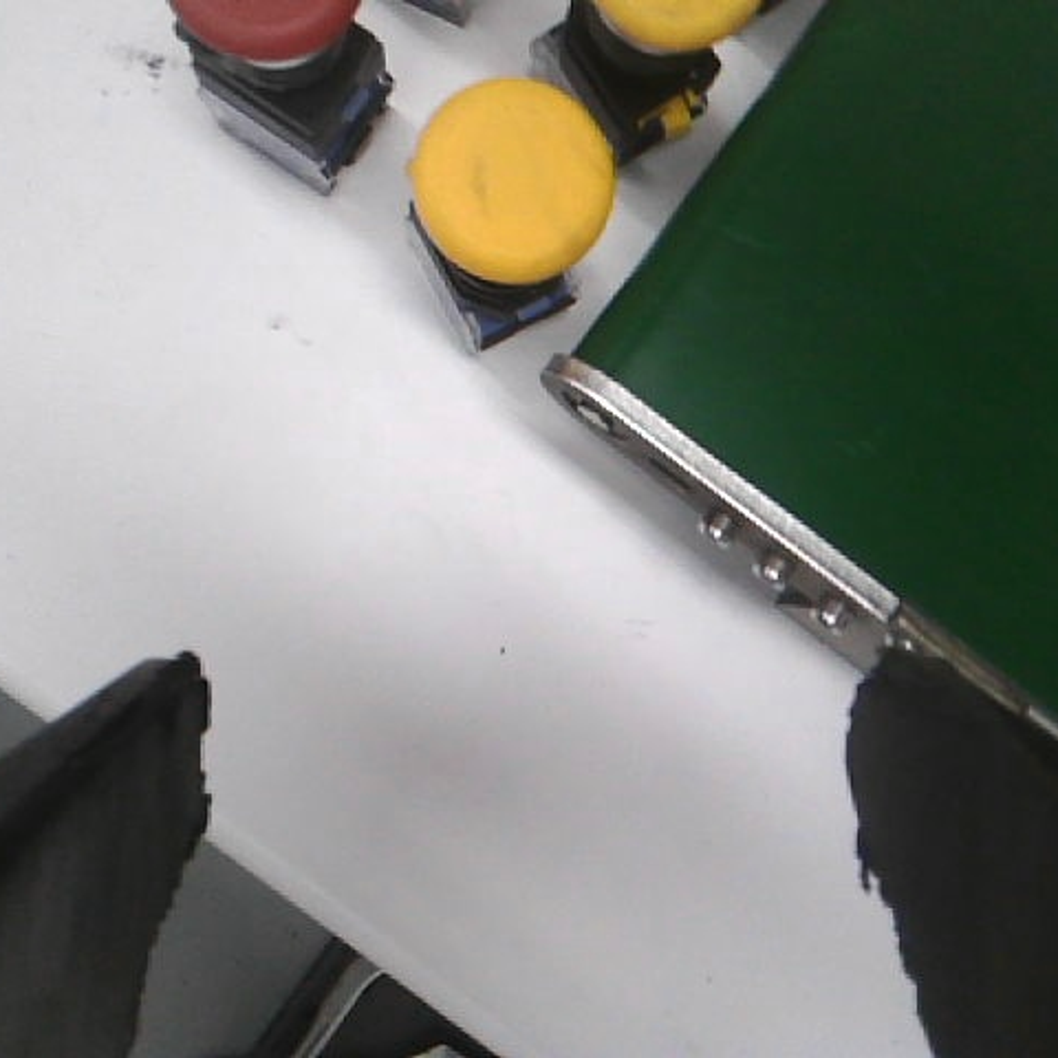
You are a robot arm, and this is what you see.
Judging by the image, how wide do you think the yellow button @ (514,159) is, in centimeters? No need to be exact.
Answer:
4 cm
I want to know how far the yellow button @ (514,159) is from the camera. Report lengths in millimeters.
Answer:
202 mm
